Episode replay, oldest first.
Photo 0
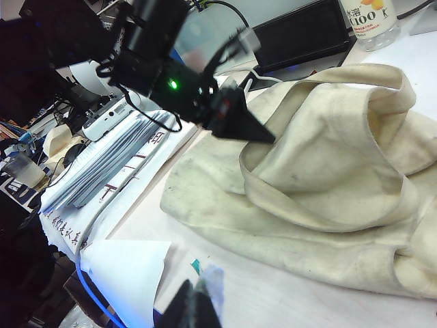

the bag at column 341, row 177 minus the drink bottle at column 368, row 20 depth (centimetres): -18.4
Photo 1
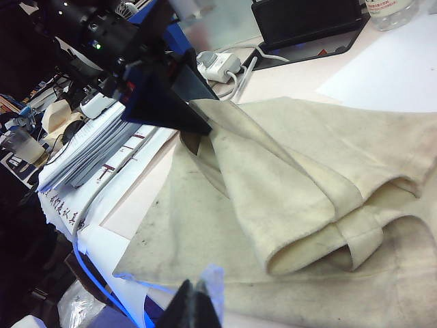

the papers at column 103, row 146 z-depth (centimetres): 70.2
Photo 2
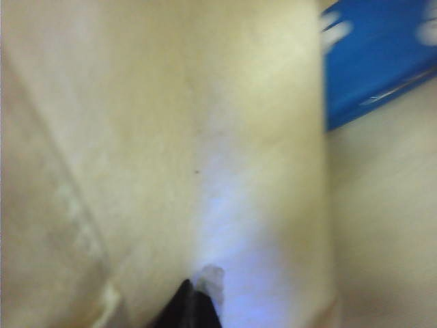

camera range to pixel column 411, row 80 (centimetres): 17.0
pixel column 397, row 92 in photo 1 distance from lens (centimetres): 37.2
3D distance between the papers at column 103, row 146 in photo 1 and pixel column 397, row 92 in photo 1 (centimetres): 58.1
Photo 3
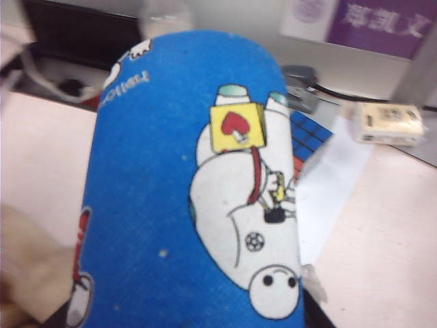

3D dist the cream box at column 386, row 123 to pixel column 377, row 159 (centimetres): 4.9
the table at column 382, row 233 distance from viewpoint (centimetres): 36.7
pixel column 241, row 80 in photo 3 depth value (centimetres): 8.9
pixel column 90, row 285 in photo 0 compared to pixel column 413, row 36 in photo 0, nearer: pixel column 413, row 36 in photo 0
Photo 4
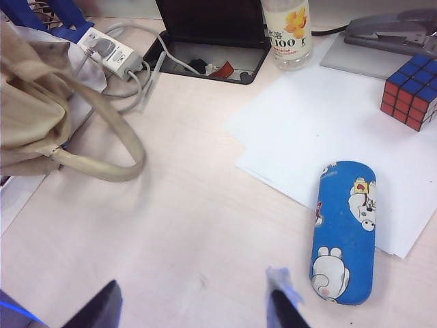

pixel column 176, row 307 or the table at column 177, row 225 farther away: table at column 177, row 225
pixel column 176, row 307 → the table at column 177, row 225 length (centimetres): 10.4
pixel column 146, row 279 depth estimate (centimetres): 40.6
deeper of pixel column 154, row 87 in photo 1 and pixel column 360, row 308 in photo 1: pixel column 154, row 87 in photo 1
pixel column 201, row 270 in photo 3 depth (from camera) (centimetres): 7.1
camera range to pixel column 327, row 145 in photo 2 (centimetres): 18.0
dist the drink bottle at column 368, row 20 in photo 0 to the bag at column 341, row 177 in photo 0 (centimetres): 31.7
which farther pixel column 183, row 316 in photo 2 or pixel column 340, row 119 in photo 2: pixel column 340, row 119 in photo 2
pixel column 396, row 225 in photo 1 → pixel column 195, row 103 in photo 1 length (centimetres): 22.4
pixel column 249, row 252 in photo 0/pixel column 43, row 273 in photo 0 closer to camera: pixel column 249, row 252 in photo 0
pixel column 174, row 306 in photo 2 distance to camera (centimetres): 8.3
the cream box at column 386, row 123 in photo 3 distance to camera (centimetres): 42.5
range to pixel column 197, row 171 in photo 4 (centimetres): 47.1
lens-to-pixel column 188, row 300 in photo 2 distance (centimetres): 8.5
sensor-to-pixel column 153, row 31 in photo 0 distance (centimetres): 32.1
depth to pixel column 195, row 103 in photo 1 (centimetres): 34.0
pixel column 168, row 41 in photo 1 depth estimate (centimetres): 92.2
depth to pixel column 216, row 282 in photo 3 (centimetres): 7.1
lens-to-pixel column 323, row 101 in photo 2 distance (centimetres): 18.4
